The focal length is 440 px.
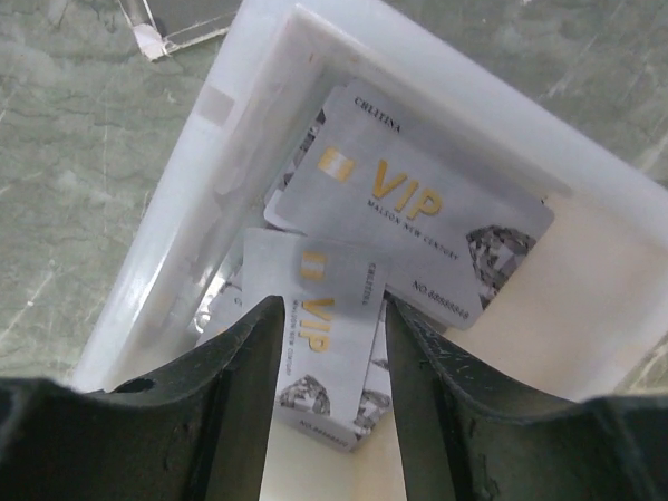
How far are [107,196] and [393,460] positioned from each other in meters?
0.165

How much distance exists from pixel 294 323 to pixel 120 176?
9.4cm

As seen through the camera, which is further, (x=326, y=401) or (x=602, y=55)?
(x=326, y=401)

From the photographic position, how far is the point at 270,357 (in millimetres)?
116

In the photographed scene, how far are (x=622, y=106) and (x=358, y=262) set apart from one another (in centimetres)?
11.4

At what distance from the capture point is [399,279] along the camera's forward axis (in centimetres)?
16.3

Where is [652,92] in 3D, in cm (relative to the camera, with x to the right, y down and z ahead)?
(11.7, -5.8, 15.8)

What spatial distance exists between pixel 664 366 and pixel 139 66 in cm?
25.2

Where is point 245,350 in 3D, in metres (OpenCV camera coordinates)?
(-0.019, 0.022, 0.096)

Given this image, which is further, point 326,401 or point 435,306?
point 326,401

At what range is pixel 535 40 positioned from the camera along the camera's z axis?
0.156 meters

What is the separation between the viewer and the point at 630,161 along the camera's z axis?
165mm

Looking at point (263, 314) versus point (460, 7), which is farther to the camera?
point (460, 7)

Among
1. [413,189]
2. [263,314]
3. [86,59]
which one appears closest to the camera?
[263,314]

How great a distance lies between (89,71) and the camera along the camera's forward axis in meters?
0.171

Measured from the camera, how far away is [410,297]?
165mm

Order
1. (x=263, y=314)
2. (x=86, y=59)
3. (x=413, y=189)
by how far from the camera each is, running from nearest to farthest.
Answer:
(x=263, y=314), (x=413, y=189), (x=86, y=59)

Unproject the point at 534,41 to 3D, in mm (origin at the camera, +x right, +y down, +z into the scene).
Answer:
(72, -75, 156)

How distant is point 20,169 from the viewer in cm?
18.4

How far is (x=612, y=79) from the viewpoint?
15.8 centimetres

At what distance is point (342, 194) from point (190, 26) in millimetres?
81

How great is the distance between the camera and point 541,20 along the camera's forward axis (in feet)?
0.505

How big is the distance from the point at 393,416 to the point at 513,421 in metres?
0.160
